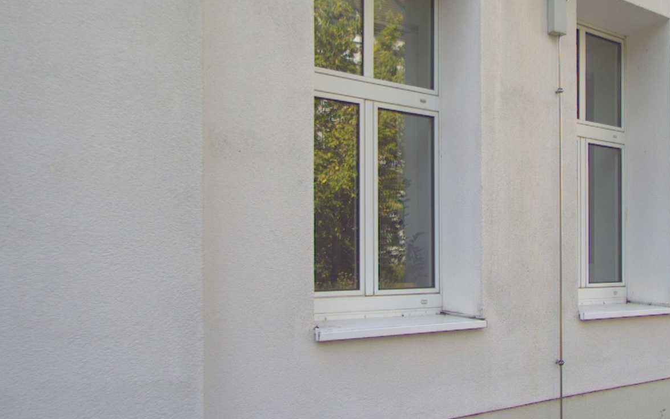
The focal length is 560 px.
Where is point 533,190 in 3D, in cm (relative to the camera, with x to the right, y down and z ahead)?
(132, -12, 365)

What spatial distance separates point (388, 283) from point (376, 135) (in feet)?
3.34

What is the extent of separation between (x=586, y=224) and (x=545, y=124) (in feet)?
5.95

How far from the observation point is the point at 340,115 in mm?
3243

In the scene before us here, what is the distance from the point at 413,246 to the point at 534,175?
3.23 feet

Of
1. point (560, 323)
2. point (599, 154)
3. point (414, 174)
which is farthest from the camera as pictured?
point (599, 154)

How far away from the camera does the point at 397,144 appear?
4.28 m

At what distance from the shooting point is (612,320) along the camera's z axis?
4.38 m

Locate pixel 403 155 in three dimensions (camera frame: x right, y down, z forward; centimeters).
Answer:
(52, -39, 426)

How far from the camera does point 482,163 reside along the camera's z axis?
11.2 ft

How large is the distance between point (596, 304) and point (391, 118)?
2.37m

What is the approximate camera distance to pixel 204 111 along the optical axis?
267cm

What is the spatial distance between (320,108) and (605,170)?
2.98 m

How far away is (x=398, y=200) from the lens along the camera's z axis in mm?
3840

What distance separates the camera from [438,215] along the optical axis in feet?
12.3

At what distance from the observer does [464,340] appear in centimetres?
322

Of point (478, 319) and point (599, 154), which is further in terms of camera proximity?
point (599, 154)

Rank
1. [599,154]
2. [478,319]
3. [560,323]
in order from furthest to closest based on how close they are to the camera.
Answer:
[599,154], [560,323], [478,319]

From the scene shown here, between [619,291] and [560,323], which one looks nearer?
[560,323]

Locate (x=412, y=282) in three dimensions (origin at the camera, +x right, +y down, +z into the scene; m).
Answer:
(0.57, 0.50, 3.99)

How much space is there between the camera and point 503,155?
138 inches

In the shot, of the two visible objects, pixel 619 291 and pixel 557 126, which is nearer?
pixel 557 126

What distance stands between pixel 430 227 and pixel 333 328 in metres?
0.94
